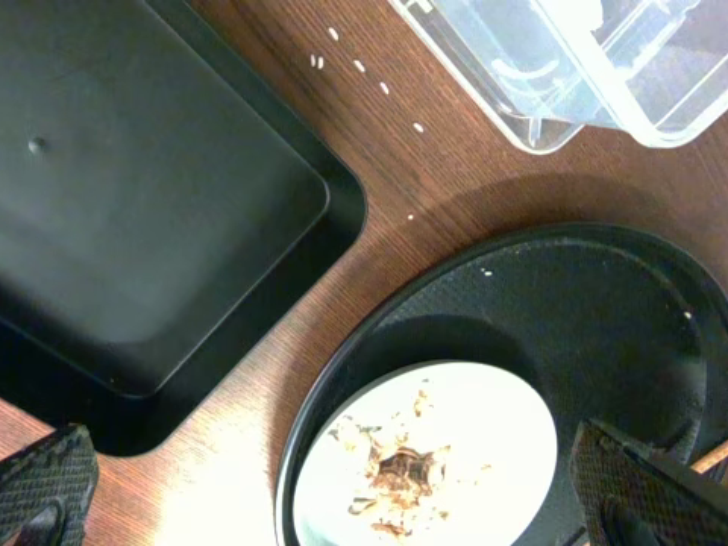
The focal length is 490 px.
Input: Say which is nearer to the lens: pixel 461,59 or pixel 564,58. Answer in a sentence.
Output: It looks like pixel 564,58 is nearer.
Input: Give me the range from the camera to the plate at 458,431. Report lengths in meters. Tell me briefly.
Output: Close to 0.335 meters.
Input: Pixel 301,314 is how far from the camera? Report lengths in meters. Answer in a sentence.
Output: Its depth is about 0.289 meters.
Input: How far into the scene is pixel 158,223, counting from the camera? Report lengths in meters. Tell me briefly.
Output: About 0.249 meters from the camera.
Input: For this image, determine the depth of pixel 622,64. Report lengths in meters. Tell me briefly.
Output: 0.292 meters, roughly.
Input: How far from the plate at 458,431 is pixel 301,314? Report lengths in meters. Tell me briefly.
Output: Roughly 0.138 meters in a straight line.
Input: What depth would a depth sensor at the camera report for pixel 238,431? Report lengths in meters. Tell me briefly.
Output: Somewhere near 0.302 meters.
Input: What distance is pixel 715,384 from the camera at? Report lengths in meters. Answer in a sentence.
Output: That's 0.394 meters.
